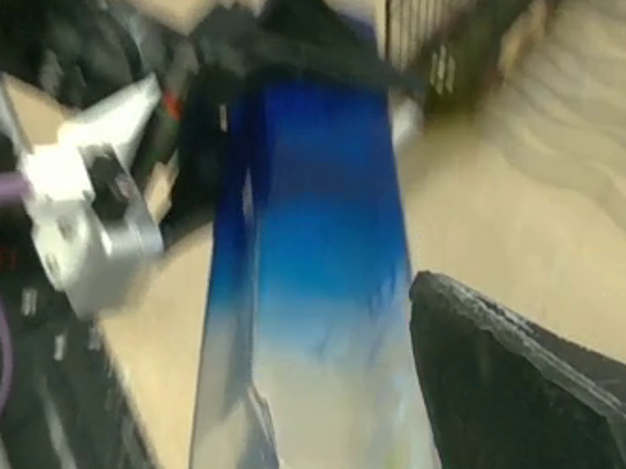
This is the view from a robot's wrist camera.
Query: Say the depth of the spot at pixel (312, 119). Measure in inches. Leave out the unit.
Result: 12.9
Query: Give me the range from the camera to the spot at pixel (268, 334). Measure in inches. Leave out the unit.
Result: 11.0
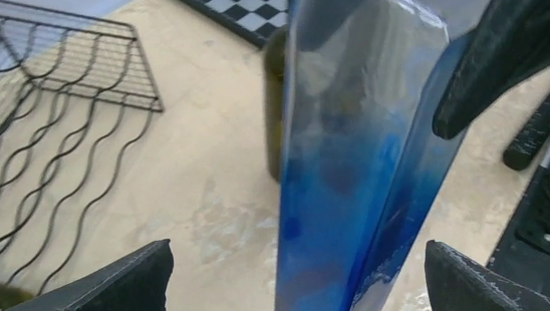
Query: Say the depth of the spot at pixel (36, 272). Measure in inches. Leave out the unit.
Result: 19.3
Query: Give me the range from the camera to the spot at pixel (201, 204). Measure in inches. Leave out the unit.
Result: 21.3
